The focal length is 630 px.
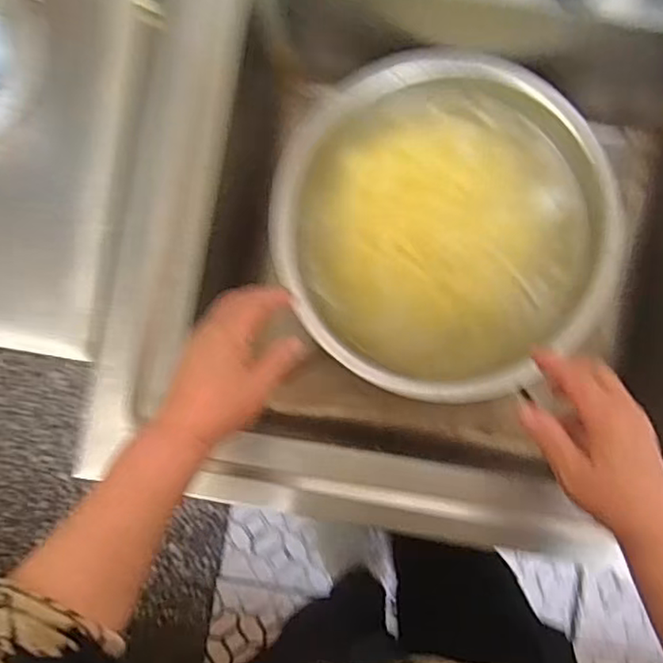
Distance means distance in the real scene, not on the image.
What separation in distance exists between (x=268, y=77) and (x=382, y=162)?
5.92 inches

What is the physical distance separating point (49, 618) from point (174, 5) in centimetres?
52.0

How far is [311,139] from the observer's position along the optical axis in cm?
68.1

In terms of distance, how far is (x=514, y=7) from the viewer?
632 millimetres

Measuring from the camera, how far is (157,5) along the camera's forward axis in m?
0.598

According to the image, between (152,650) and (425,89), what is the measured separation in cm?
121.1

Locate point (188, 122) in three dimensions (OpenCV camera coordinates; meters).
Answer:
(-0.125, -0.183, 0.585)

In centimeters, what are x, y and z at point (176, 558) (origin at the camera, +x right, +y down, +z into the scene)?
(-33.1, 49.2, 132.7)

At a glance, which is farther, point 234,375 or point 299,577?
point 299,577

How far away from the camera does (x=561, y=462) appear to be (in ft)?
1.339

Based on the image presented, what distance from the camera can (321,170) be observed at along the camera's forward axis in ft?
2.262

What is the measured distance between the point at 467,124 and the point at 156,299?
0.379m

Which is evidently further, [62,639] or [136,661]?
[136,661]

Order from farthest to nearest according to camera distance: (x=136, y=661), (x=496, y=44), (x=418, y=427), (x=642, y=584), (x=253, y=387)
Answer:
(x=136, y=661) → (x=418, y=427) → (x=496, y=44) → (x=253, y=387) → (x=642, y=584)

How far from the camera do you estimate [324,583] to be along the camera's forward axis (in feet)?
4.210

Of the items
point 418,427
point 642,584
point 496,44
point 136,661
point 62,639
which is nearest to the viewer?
point 62,639

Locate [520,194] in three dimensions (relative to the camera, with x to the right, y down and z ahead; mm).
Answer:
(209, -147, 691)

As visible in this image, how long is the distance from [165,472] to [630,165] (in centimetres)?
63.7

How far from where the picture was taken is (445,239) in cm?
70.9

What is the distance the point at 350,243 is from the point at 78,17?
32.5 cm

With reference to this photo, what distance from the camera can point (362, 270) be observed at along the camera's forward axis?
2.317ft

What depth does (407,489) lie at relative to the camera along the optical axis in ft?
2.156

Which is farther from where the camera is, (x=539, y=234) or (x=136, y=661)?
(x=136, y=661)
